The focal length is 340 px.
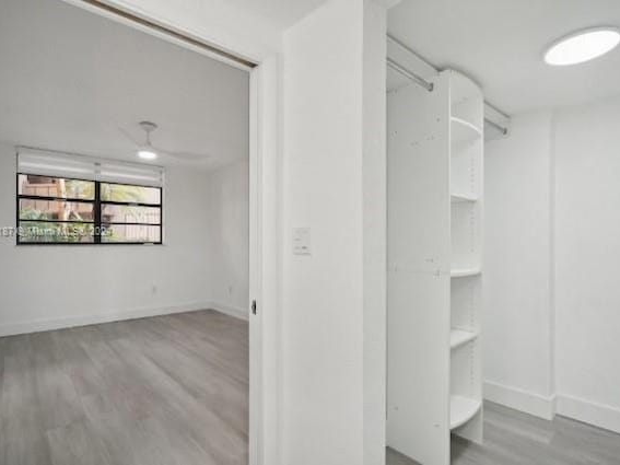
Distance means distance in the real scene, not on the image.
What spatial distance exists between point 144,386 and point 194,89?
2.54 metres

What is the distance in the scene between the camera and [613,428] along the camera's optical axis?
229cm

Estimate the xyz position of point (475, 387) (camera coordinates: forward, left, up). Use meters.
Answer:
(2.21, -1.07, -1.00)

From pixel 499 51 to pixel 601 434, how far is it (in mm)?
2507

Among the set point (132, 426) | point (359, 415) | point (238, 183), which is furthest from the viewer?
point (238, 183)

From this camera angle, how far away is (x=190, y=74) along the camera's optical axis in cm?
257

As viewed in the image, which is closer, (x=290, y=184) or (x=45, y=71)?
(x=290, y=184)

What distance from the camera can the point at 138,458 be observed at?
1.99 meters

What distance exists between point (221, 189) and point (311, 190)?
4.70m

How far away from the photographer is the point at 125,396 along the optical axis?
2.74 m

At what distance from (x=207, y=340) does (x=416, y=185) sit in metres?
3.33

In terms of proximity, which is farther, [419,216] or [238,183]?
[238,183]

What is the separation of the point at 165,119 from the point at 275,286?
2648mm

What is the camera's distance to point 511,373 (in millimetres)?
2658

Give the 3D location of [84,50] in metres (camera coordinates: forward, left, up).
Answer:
(2.19, 1.44, 1.16)

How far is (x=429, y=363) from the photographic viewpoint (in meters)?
1.93

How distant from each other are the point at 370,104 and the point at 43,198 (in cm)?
499

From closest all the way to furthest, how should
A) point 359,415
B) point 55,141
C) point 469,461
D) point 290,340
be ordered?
point 359,415
point 290,340
point 469,461
point 55,141

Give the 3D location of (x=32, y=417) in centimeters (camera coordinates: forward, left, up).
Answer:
(243, 197, -131)

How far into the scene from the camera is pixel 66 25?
195 centimetres

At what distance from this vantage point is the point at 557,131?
2.56 m

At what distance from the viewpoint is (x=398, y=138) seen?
210cm

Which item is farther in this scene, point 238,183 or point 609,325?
point 238,183
